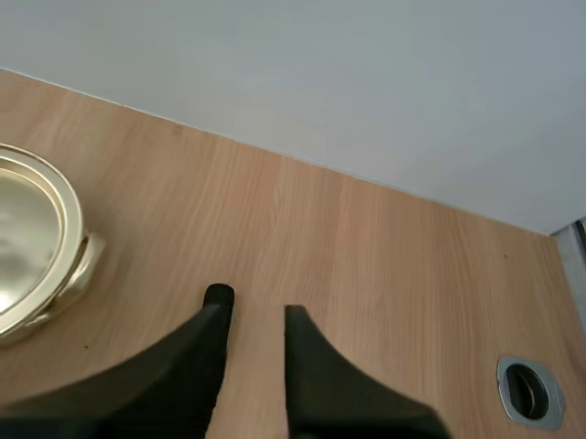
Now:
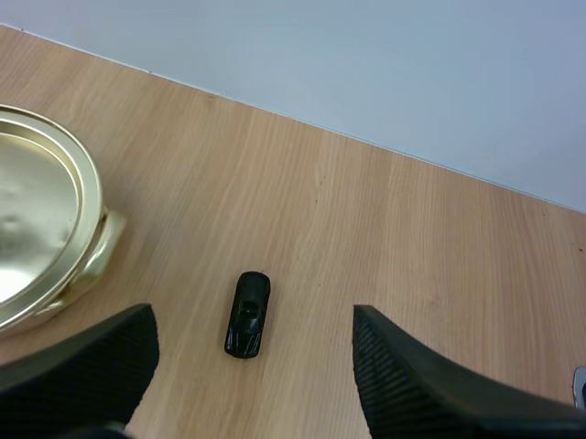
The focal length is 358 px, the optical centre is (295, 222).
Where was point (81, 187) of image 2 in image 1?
[63, 212]
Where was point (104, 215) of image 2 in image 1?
[86, 237]
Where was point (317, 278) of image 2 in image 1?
[276, 287]
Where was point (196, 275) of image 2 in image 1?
[167, 289]
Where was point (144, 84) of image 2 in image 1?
[116, 116]
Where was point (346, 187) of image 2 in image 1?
[302, 206]
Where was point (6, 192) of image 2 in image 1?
out of view
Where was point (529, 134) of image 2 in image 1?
[455, 158]
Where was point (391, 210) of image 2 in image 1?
[342, 226]
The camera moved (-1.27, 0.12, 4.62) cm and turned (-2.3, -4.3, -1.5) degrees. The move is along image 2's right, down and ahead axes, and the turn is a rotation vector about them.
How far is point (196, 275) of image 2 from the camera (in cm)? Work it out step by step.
In image 1: (167, 289)
Lens distortion: small
With the camera's turn undone = (167, 289) rotated by (2.3, 4.3, 1.5) degrees = (196, 270)
Parallax in y = 270 − 275 = -5 px, too small to triangulate
Depth ≈ 30.7 cm
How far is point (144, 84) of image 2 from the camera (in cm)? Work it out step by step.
In image 1: (116, 116)
Lens distortion: small
With the camera's turn undone = (116, 116) rotated by (2.3, 4.3, 1.5) degrees = (149, 100)
Parallax in y = 100 − 84 = 16 px
Pixels from centre = 100 − 222 = -122 px
Depth = (focal length × move down − pixels from centre × move ahead) / parallax = (358 × 0.12 − (-122) × 4.62) / 16 = (42.96 − (-563.64)) / 16 = 606.6 / 16 = 37.9 cm
